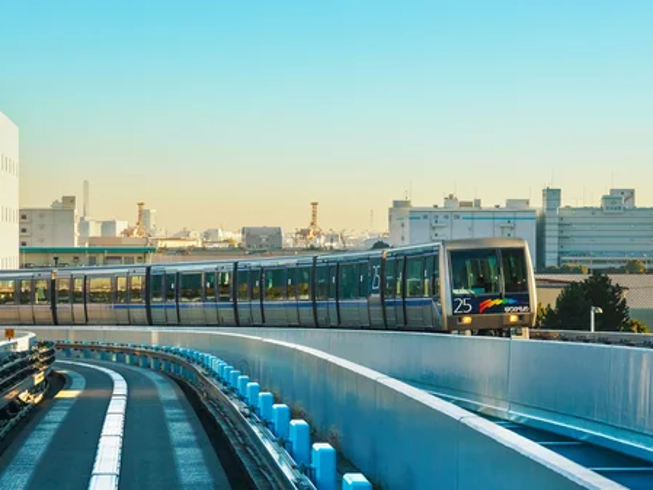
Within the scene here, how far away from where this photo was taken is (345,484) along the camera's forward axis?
9.74 meters

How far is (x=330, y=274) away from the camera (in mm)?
44254

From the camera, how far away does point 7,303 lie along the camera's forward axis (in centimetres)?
6056

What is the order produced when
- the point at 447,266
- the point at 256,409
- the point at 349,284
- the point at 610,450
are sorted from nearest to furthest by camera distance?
1. the point at 610,450
2. the point at 256,409
3. the point at 447,266
4. the point at 349,284

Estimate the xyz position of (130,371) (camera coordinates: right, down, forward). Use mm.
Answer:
(-5237, 3376, 35937)

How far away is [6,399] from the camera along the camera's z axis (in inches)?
776

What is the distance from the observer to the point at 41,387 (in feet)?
84.4

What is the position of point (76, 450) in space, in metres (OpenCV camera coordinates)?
(-3.26, 2.67, 17.56)

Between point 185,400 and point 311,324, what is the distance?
21000 millimetres

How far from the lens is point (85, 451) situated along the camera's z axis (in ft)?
57.0

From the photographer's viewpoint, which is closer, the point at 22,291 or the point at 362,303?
the point at 362,303

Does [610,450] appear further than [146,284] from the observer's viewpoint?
No

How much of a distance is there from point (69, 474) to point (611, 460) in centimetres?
607

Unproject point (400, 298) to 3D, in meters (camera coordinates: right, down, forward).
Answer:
(2.13, 1.55, 38.56)

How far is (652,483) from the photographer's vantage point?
12856mm

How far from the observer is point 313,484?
11.9 meters

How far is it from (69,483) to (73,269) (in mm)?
44558

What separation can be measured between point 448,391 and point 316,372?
5.46 metres

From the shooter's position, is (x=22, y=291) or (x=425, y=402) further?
(x=22, y=291)

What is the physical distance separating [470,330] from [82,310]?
26.5m

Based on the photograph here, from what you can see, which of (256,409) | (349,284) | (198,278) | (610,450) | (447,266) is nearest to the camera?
(610,450)

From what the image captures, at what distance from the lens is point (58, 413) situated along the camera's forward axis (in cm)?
2269

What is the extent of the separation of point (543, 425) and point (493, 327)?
63.3 ft
